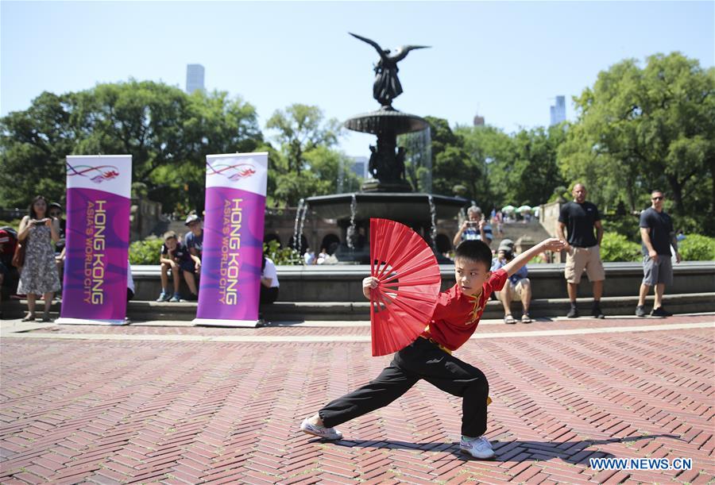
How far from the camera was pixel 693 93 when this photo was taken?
3544cm

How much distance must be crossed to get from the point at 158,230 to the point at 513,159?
39.3 meters

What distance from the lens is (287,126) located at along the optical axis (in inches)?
2138

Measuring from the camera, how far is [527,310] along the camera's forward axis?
855 cm

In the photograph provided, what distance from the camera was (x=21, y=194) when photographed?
153 feet

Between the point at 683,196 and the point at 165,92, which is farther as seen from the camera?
the point at 165,92

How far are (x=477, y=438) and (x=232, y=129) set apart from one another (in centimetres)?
5248

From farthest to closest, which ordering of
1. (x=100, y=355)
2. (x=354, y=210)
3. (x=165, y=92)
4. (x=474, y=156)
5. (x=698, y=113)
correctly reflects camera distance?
(x=474, y=156), (x=165, y=92), (x=698, y=113), (x=354, y=210), (x=100, y=355)

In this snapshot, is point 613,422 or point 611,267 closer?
point 613,422

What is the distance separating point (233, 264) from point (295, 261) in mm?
4318

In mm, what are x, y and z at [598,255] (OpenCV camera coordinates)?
(3908, 206, 8461)

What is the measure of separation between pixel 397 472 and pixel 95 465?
180 cm

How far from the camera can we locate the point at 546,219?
1793 inches

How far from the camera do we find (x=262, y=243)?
27.8 ft

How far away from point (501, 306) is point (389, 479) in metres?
6.25

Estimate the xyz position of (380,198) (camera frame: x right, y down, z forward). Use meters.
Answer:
(0.57, -1.09, 12.79)

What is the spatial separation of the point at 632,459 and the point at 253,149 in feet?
169

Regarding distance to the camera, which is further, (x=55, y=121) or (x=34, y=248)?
(x=55, y=121)

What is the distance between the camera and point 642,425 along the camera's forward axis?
3.67 metres

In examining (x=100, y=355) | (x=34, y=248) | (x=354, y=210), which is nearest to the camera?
(x=100, y=355)

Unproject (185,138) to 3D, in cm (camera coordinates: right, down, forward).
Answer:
(-1614, -976, 4897)

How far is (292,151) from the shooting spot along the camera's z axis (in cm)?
5466

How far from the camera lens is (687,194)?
40.9 meters
